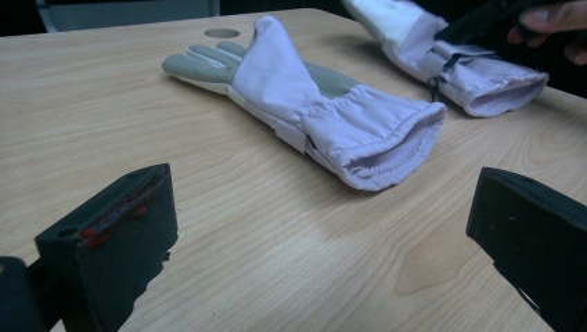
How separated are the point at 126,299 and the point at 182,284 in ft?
0.238

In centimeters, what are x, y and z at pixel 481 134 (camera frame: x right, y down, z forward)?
(16.1, -2.7, 25.7)

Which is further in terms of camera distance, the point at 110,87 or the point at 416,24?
the point at 416,24

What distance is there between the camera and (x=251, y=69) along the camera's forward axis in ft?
0.776

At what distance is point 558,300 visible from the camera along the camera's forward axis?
6.4 cm

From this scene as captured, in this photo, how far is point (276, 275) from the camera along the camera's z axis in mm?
139

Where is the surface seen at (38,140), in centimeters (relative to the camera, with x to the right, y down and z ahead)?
(-17.4, -1.8, 20.3)

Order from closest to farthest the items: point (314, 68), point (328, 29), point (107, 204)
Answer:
point (107, 204) → point (314, 68) → point (328, 29)

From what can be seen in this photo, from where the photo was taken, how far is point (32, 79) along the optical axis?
0.891 feet

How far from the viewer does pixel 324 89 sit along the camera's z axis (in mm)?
232

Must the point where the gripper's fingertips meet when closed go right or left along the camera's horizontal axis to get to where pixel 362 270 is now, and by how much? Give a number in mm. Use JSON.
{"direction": "right", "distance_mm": 23}

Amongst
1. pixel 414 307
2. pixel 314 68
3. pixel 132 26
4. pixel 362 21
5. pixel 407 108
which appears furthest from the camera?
pixel 132 26

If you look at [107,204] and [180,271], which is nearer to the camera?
[107,204]

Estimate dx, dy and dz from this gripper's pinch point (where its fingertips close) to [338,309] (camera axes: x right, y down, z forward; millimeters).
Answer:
(10, 54, 15)

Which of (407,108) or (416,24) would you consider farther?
(416,24)

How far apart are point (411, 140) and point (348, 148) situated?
0.055 m

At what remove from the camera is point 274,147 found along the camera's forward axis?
0.719 feet

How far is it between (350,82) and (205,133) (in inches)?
4.77

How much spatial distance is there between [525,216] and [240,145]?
0.176m

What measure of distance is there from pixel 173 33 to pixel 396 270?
40.8 centimetres

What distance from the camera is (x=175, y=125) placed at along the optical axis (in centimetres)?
23.1

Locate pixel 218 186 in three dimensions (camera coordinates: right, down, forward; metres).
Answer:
(-0.046, 0.012, 0.183)

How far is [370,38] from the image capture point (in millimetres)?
462

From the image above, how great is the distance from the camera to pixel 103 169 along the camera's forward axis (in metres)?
0.186

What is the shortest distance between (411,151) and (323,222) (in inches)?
3.25

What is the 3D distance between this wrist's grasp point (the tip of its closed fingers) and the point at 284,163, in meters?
0.093

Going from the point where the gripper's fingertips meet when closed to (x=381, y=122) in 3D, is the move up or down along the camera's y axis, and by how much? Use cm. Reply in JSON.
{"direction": "up", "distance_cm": 3.6}
